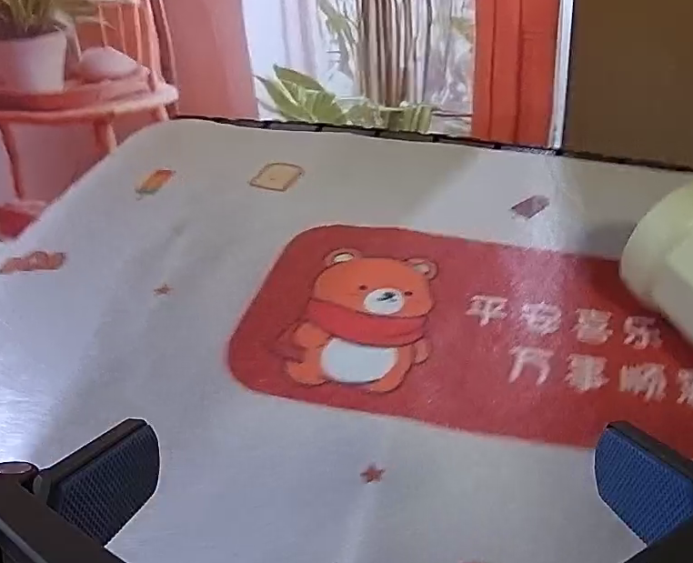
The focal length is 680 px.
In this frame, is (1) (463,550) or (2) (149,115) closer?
(1) (463,550)

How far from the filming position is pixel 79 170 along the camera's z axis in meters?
0.944

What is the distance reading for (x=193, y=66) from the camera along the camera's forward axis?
83.1cm

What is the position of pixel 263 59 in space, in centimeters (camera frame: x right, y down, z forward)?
(-10.5, -27.5, 81.1)

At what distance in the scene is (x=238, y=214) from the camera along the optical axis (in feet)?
1.805

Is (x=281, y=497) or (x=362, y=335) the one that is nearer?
(x=281, y=497)

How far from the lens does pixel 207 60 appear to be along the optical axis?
2.701 ft

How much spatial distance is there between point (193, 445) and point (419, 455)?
0.126 m

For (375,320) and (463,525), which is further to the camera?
(375,320)

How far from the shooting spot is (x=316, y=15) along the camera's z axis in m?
0.764

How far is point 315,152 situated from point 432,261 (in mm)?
193

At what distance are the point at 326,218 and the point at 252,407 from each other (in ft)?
0.635

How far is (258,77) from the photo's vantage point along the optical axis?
82.9cm

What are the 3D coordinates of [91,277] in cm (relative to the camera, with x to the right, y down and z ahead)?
(-19.5, -0.2, 49.5)

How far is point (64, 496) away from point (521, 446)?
29.7 cm

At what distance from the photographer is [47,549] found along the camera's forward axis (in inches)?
2.91

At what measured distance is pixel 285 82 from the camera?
0.828 metres

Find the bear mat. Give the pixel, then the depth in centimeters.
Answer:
[386,339], 42.7 centimeters
